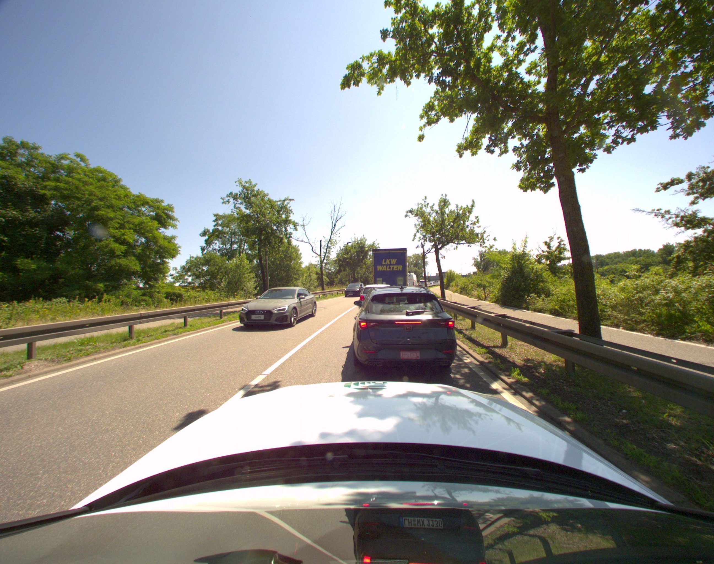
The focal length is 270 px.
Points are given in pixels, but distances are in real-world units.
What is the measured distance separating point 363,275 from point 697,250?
150 ft

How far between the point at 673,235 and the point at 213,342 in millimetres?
17935

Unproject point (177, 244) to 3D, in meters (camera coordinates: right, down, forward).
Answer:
(-17.63, -3.41, 25.55)

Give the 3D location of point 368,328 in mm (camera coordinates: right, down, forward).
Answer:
(94, 724, 4086)

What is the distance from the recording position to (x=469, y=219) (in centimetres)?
1623

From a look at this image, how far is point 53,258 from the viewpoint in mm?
17547

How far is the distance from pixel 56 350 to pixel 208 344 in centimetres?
310

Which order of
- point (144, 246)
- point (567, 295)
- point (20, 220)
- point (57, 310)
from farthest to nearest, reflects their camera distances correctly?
point (144, 246) > point (20, 220) > point (57, 310) > point (567, 295)

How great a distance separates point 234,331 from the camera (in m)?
8.68

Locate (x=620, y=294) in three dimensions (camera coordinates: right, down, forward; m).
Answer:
(7.56, 0.41, 7.80)

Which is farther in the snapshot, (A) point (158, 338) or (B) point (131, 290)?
(B) point (131, 290)

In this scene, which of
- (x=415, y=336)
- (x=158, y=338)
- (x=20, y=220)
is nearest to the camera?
(x=415, y=336)

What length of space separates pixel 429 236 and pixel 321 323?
878 centimetres

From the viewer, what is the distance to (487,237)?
1509 cm

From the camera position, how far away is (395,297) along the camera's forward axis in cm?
447

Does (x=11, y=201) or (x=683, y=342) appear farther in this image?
(x=11, y=201)

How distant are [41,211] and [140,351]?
66.2ft

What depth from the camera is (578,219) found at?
14.2 feet

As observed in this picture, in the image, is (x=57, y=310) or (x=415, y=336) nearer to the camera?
(x=415, y=336)

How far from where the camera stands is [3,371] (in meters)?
4.49

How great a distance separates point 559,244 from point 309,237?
20.5 meters

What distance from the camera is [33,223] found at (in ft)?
54.9

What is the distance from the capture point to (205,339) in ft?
24.4
